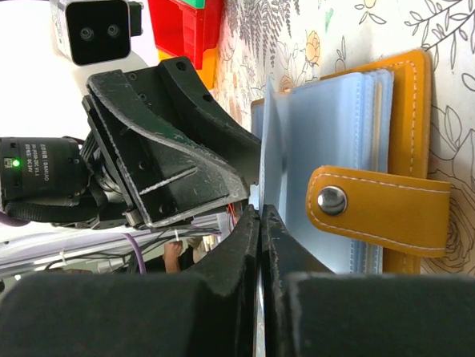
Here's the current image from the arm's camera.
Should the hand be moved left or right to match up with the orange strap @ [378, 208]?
right
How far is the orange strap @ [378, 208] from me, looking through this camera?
10.7 cm
